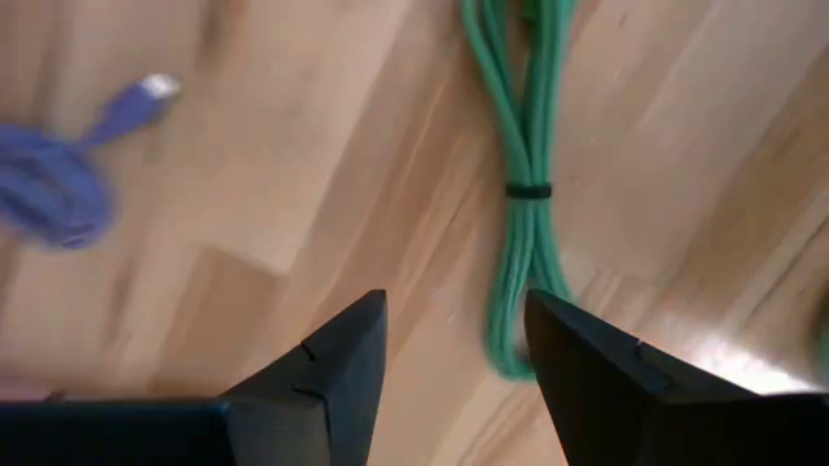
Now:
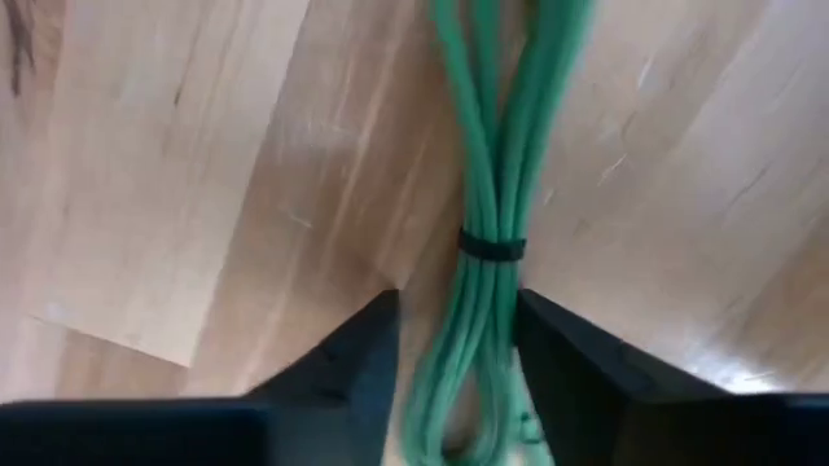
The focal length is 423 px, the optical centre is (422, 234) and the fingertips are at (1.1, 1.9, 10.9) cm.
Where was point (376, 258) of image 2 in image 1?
[434, 192]
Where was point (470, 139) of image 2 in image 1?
[501, 111]
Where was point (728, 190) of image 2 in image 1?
[673, 155]
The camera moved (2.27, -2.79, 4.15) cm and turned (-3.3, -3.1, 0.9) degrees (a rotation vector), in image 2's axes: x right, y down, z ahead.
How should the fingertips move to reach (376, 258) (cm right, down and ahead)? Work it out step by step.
Match in image 1: (434, 192)
Lens distortion: small
With the camera's turn undone = (434, 192) rotated by (3.3, 3.1, -0.9) degrees = (456, 167)
Shift in y = 167 - 258 = -91 px
Pixels from centre = 167 - 234 = -67 px
Depth = (focal length · move down - pixels from centre · move ahead) / shift = (423 · (-2.79) - (-67) · 4.15) / (-91) = (-1180.17 - (-278.05)) / (-91) = -902.12 / (-91) = 9.9 cm
Right of the camera = (x - centre x) · depth / focal length = (376 - 422) · 9.9 / 423 = -1.1 cm
Down from the camera = (y - centre y) · depth / focal length = (258 - 234) · 9.9 / 423 = 0.6 cm
From the fingertips = (right, down, depth) - fingertips = (-1.1, 0.6, 9.9) - (1.1, 1.9, 10.9) = (-2.2, -1.3, -1.0) cm
Between the fingers? maybe
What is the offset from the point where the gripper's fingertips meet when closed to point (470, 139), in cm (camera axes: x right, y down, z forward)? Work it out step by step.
Match in image 1: (501, 111)
Lens distortion: small
With the camera's turn undone = (501, 111) rotated by (3.3, 3.1, -0.9) degrees = (524, 81)
Shift in y = 81 - 139 = -58 px
Pixels from centre = 81 - 234 = -153 px
Depth = (focal length · move down - pixels from centre · move ahead) / shift = (423 · (-2.79) - (-153) · 4.15) / (-58) = (-1180.17 - (-634.95)) / (-58) = -545.22 / (-58) = 9.4 cm
Right of the camera = (x - centre x) · depth / focal length = (470 - 422) · 9.4 / 423 = 1.1 cm
Down from the camera = (y - centre y) · depth / focal length = (139 - 234) · 9.4 / 423 = -2.1 cm
From the fingertips = (right, down, depth) - fingertips = (1.1, -2.1, 9.4) - (1.1, 1.9, 10.9) = (0.0, -4.0, -1.5) cm
Between the fingers? no
